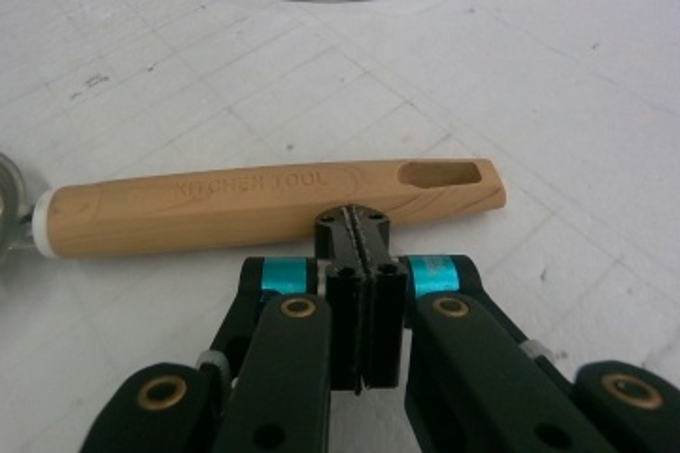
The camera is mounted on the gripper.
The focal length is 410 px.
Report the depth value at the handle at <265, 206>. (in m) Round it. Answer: about 0.10 m
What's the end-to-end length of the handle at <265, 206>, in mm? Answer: about 127 mm
